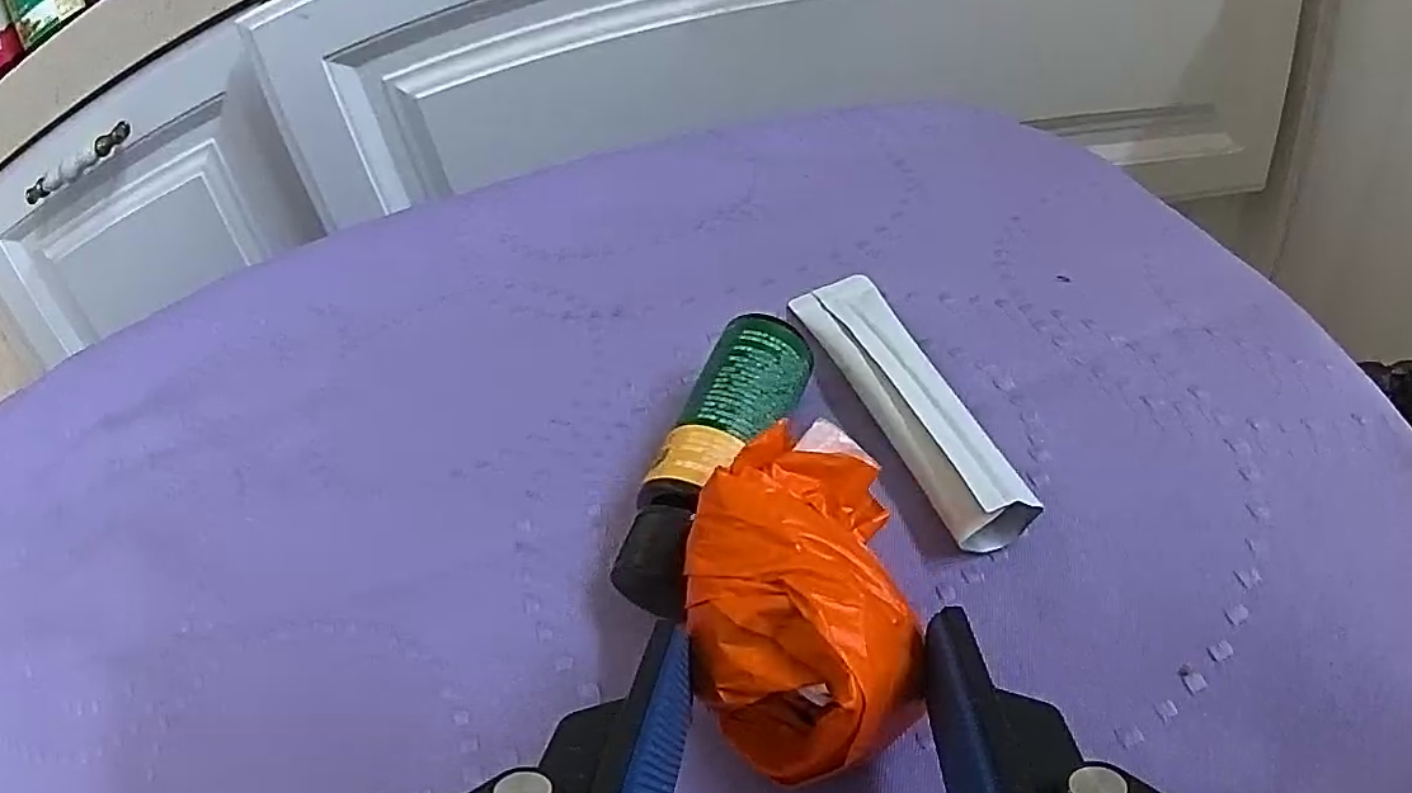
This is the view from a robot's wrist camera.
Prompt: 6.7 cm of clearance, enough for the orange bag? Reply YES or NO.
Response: YES

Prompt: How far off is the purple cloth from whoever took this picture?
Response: 17.0 cm

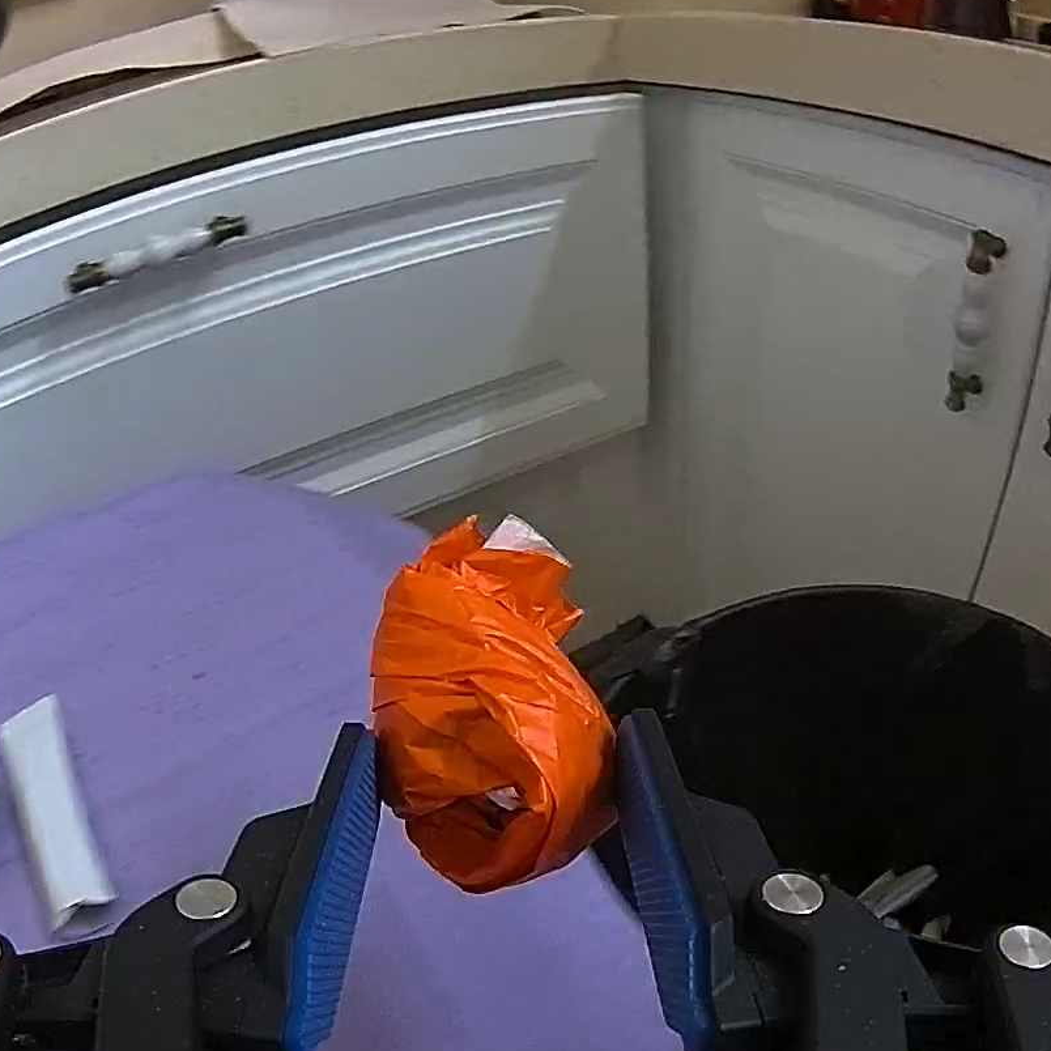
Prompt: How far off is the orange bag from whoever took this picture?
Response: 10.7 cm

